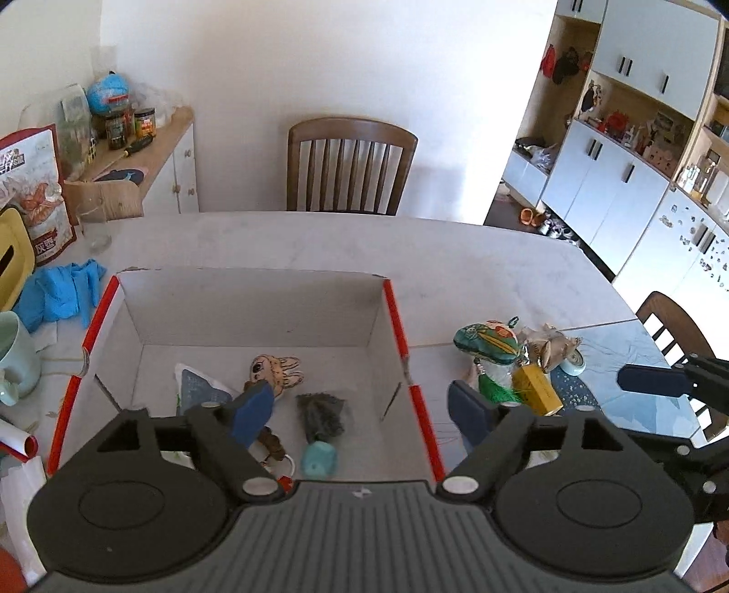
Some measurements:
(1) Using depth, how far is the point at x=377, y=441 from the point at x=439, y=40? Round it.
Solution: 1.24m
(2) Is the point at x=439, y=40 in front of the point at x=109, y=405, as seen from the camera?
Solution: no
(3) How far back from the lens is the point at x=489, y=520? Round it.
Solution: 0.05m
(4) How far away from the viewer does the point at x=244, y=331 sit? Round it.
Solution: 0.36m
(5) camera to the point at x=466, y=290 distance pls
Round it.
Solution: 0.52m
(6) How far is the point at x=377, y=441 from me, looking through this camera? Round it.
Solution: 0.32m
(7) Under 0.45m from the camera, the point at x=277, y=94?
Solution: no
